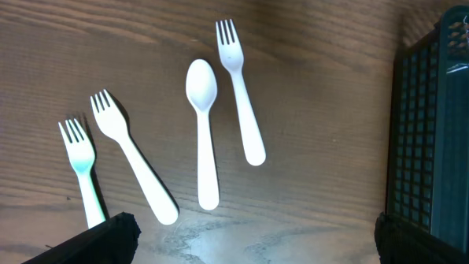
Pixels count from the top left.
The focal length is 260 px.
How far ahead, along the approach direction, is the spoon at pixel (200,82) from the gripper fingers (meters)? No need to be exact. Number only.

0.20

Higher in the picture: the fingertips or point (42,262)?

the fingertips

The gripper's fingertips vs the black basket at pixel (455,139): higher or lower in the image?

lower

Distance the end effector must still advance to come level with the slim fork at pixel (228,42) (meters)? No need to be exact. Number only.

0.23

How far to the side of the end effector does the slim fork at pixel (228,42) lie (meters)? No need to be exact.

left: 0.03

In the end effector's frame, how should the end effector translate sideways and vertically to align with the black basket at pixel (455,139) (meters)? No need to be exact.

right: 0.24; down: 0.06

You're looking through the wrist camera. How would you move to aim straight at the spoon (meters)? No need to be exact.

left: 0.06; up: 0.00

